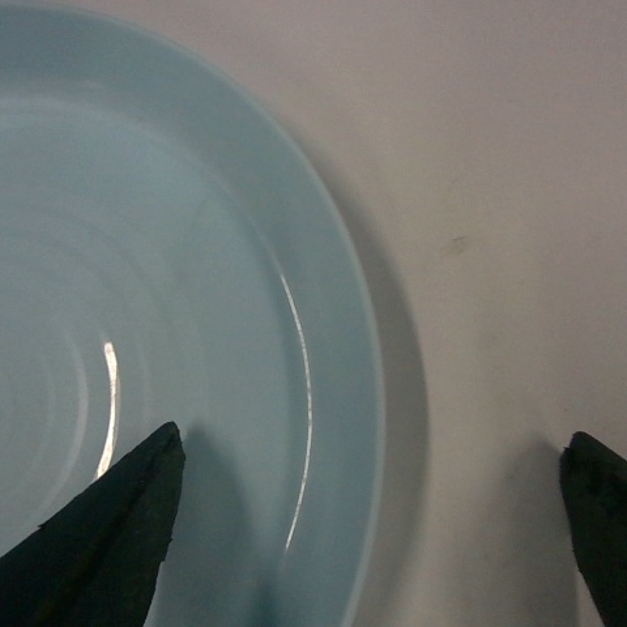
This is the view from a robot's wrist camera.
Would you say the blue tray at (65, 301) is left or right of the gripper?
left
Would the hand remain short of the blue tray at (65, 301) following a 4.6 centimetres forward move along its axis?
no
